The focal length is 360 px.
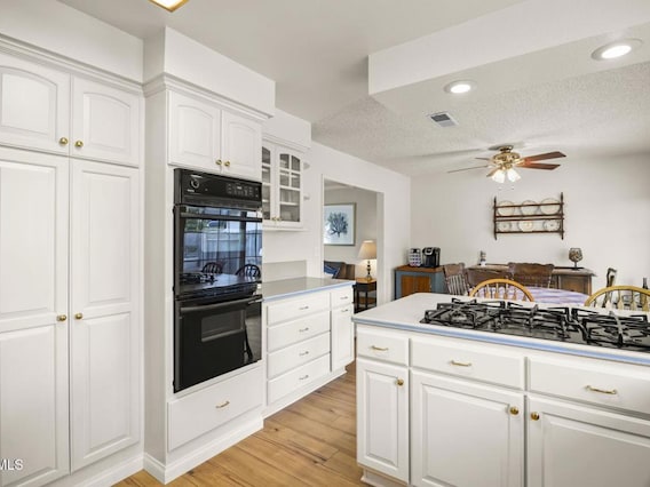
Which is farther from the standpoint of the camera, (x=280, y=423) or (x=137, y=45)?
(x=280, y=423)

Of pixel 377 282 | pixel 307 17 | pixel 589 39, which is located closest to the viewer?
pixel 589 39

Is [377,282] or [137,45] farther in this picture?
[377,282]

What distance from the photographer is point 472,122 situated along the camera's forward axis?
3.44m

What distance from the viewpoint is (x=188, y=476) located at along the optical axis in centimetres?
205

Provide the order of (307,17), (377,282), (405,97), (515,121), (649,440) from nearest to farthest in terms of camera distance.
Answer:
(649,440)
(307,17)
(405,97)
(515,121)
(377,282)

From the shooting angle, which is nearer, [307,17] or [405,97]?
[307,17]

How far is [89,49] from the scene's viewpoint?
1.88 metres

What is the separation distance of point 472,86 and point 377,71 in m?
0.57

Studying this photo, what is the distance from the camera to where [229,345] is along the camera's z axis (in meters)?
2.29

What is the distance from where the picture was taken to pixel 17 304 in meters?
1.70

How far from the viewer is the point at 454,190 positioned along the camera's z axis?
235 inches

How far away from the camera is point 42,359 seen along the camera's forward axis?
5.84 feet

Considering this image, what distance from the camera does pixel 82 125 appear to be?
190 centimetres

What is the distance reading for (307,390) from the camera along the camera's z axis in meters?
3.08

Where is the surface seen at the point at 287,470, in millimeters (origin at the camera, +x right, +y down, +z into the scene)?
(-210, 1308, 2061)

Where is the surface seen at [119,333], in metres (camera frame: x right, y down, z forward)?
(-1.15, 0.51, 2.06)

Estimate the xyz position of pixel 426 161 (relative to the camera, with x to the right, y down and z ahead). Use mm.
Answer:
(1497, -1202, 5182)

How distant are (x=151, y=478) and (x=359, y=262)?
17.2 feet

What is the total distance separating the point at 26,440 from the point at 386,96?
2.61m

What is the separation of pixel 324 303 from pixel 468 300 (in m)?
1.32

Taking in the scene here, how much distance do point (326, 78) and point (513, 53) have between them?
1279 mm

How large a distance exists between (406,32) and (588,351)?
1797 millimetres
